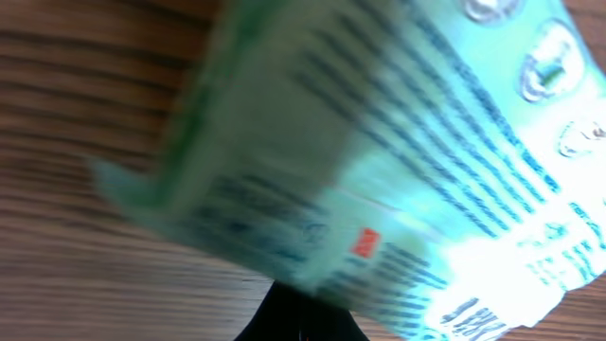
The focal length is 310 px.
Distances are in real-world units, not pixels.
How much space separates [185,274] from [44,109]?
56 millimetres

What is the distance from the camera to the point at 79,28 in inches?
2.46

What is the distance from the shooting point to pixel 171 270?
92 millimetres

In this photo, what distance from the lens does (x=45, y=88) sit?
0.067 meters

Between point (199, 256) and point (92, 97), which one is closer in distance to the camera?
point (92, 97)

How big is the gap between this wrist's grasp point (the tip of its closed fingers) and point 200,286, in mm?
32

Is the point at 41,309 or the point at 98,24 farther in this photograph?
the point at 41,309

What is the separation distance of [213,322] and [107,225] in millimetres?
47

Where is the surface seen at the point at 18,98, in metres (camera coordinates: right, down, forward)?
(-0.063, -0.016, 0.067)

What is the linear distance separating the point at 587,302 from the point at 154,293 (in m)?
0.155

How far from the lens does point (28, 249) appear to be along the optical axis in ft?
0.278

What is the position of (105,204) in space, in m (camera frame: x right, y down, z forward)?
(-0.052, 0.009, 0.080)

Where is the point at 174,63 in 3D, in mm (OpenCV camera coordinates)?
(-28, -23, 67)

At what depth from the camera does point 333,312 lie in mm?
64

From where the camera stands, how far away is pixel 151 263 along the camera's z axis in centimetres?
9.0

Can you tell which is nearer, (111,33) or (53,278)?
(111,33)

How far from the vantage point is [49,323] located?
0.098 m

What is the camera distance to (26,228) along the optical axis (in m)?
0.082

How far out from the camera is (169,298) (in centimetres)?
9.7

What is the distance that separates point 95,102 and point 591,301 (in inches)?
6.88

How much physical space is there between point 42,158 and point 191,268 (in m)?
0.048

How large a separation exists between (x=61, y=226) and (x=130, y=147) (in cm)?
3.2

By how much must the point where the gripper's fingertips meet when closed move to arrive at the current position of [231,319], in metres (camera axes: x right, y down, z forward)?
(-0.024, 0.016, 0.008)
